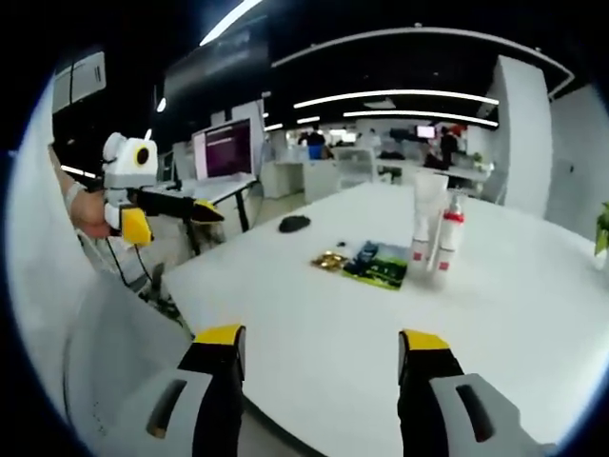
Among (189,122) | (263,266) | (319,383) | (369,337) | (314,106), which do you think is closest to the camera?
(319,383)

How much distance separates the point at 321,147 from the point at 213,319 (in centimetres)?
300.3

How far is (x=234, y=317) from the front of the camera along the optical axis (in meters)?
0.284

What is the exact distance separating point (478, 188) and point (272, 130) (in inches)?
183.53

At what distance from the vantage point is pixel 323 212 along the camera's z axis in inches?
27.77

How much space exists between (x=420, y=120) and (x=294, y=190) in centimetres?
346.4

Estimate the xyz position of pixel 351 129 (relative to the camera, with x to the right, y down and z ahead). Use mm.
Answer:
(873, -2778, 4556)

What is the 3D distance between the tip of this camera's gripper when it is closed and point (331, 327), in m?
0.152

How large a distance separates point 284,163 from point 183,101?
286.8 cm

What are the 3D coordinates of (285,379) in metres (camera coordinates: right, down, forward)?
(-0.036, 0.164, 0.190)

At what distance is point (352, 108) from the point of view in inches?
169.10

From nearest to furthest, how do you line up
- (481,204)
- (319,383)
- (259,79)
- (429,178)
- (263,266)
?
(319,383) < (429,178) < (263,266) < (259,79) < (481,204)

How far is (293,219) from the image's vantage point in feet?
1.949

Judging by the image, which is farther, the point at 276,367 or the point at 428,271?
the point at 428,271

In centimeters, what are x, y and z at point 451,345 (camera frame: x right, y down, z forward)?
(18.0, 14.4, 19.8)

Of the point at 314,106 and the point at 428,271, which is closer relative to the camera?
the point at 428,271

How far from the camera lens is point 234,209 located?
6.446ft

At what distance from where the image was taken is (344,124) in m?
4.549

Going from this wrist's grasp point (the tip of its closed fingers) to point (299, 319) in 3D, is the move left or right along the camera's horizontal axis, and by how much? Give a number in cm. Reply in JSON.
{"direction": "left", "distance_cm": 3.8}

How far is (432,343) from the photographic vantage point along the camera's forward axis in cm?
8.0

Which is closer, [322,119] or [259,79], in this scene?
[259,79]

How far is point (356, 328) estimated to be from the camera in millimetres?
255

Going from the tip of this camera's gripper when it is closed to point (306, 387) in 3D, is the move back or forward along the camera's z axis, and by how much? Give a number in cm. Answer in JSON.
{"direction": "forward", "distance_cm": 5.3}

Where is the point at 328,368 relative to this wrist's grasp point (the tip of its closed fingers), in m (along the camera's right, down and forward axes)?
(0.002, 0.099, 0.074)

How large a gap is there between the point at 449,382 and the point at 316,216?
0.638 m

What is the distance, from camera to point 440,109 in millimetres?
3398

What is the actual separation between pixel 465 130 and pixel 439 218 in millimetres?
5166
